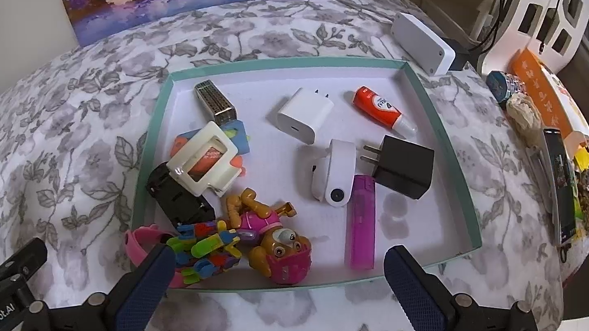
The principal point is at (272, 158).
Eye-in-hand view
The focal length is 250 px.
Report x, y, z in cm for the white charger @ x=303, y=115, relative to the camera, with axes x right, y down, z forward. [2.4, -5.0, 21.9]
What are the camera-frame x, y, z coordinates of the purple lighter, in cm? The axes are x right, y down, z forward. [7.0, 2.3, 19.7]
